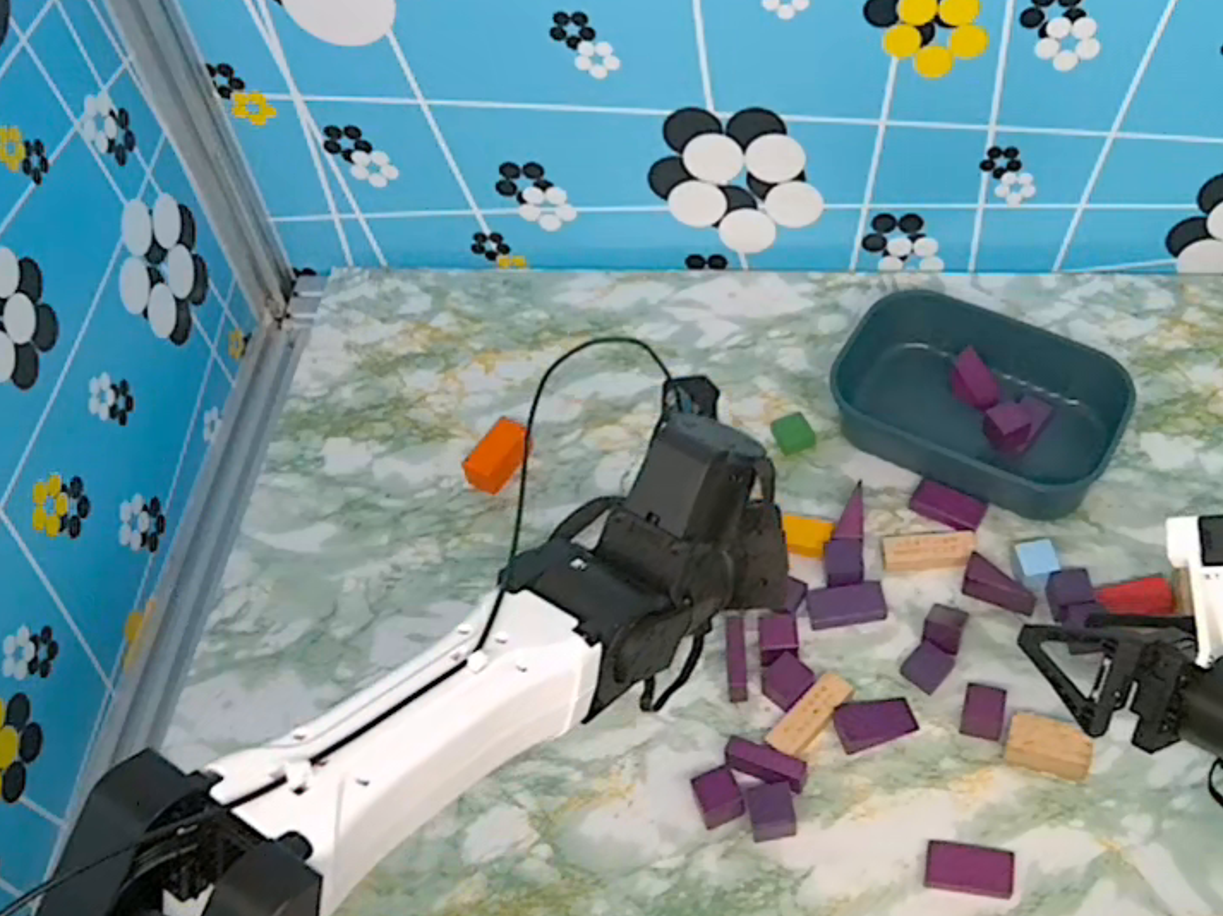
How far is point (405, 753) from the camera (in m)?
0.505
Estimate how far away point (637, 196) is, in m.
1.199
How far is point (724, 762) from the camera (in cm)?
90.9
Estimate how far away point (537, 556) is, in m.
0.635
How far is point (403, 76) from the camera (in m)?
1.090
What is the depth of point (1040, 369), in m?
1.133
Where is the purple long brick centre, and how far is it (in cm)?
(863, 726), 92.5 cm
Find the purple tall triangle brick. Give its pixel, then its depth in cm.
(846, 572), 100.8 cm
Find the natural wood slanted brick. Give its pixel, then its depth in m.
(795, 738), 0.926 m
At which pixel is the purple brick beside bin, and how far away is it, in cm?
(937, 503), 106.3 cm
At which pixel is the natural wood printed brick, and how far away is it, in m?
(908, 553), 1.025 m
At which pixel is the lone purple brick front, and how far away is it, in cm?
(983, 870), 86.9 cm
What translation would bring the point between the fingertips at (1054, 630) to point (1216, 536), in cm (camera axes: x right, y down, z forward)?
8.2, -7.1, -8.0
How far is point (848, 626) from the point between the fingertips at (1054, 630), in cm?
21.1
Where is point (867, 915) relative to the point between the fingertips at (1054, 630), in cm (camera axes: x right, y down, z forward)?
-12.3, 19.7, 1.9
